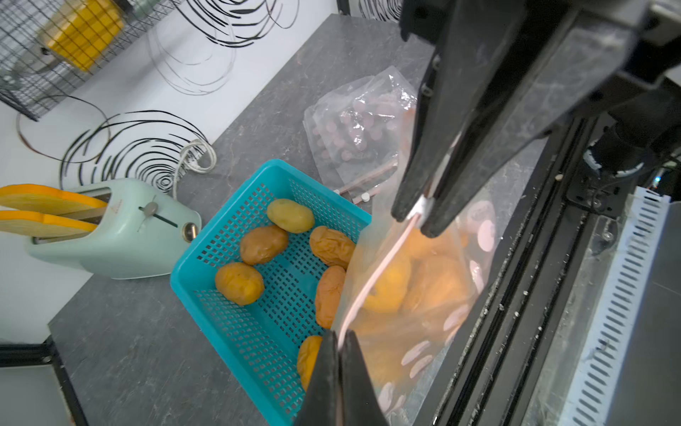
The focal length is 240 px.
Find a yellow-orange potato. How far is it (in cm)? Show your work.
Location: (266, 241)
Edges: (240, 248), (288, 241)
Size in pixels = sqrt((288 - 240)^2 + (248 - 241)^2) = 49 px
True size ≈ 8.4 cm
Depth = focal length * true size / size in pixels = 240 * 8.4 / 49 = 41.1 cm
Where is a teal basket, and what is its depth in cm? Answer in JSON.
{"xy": [256, 334], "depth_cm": 38.4}
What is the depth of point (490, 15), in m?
0.08
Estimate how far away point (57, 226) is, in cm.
36.2
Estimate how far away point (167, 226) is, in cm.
44.3
